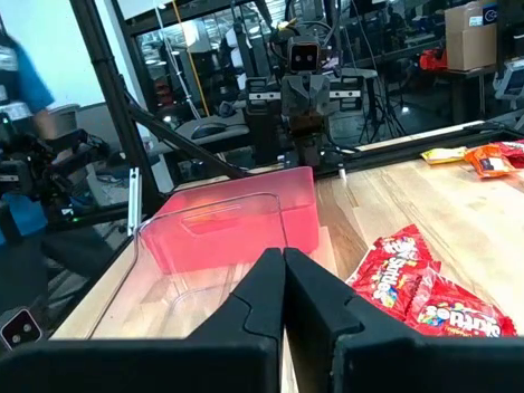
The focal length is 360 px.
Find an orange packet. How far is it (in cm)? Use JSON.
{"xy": [486, 157], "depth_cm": 57.5}
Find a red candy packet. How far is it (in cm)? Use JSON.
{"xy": [449, 313], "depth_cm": 29.0}
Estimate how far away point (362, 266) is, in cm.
37.1
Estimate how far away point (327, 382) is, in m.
0.064
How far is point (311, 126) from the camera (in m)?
0.709
